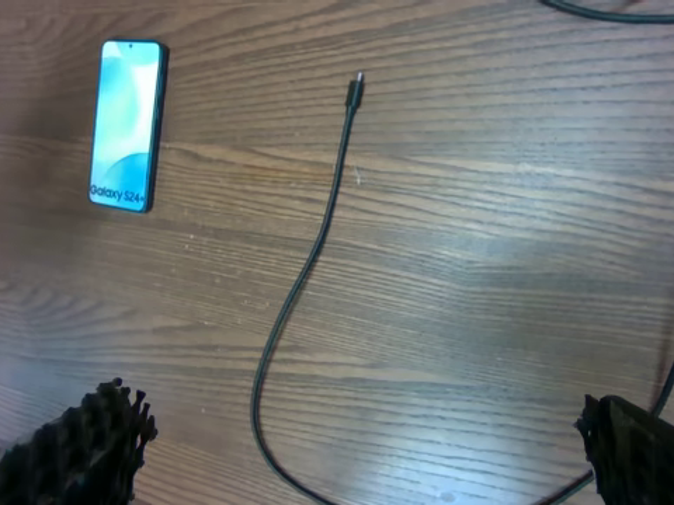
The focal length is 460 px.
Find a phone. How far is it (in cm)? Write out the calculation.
Pixel: (134, 58)
Edge pixels: (119, 208), (135, 40)
Span in pixels = √((135 - 119)² + (208 - 40)²) = 169 px
Physical span ≈ 15.7 cm
Distance = focal length × physical span / span in pixels = 460 × 15.7 / 169 = 42.7 cm
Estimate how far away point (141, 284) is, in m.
0.440
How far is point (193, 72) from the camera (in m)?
0.409
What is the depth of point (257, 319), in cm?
39.7
